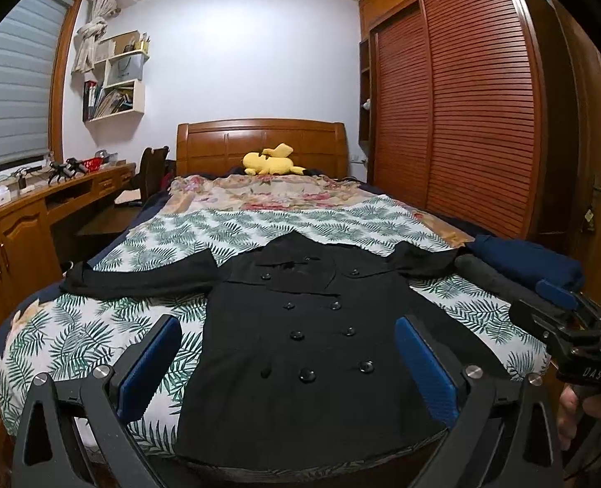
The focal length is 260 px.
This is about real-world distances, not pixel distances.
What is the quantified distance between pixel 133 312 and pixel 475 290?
755 mm

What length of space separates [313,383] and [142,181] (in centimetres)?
130.0

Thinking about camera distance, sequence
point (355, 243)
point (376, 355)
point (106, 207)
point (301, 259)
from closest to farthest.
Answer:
point (376, 355) < point (301, 259) < point (355, 243) < point (106, 207)

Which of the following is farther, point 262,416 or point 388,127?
point 388,127

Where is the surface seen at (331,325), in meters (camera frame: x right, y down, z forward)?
(0.053, 0.136, 0.416)

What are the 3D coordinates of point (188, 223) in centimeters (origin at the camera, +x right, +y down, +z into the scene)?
(-40.0, -7.3, 85.6)

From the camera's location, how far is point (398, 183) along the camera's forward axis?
1.477m

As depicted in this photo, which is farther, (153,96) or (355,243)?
(153,96)

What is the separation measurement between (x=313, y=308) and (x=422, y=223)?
2.147ft

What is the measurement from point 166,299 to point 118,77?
1.920 metres

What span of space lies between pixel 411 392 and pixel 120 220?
4.690 ft

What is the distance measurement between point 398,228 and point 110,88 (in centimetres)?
212.3

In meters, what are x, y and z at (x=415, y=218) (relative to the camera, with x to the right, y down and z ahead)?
(0.447, -0.102, 0.929)

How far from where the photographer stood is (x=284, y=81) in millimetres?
1758

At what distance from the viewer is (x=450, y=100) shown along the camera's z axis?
902 mm

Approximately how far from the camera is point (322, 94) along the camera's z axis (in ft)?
6.083

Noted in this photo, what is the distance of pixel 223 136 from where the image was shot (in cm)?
175.8

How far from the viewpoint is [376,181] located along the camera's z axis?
5.733 ft

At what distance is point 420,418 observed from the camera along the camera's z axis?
0.243 m

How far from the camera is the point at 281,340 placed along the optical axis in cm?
37.1

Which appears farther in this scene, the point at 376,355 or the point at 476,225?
the point at 476,225

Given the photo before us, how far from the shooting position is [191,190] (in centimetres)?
145.0

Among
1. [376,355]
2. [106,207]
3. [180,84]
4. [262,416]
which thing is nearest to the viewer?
[262,416]
